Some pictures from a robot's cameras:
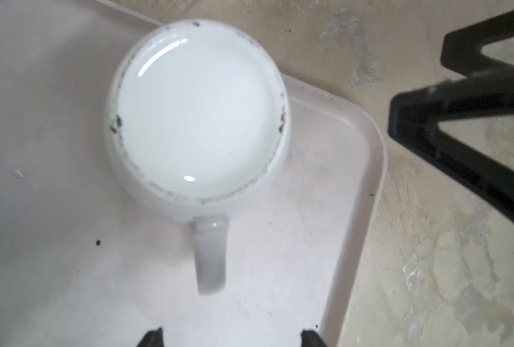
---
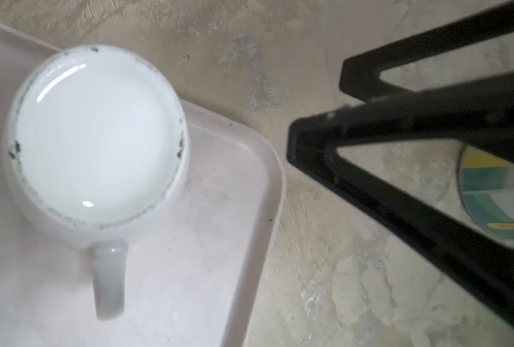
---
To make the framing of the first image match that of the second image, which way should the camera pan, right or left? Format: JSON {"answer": "right"}
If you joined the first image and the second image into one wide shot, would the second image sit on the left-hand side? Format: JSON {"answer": "no"}
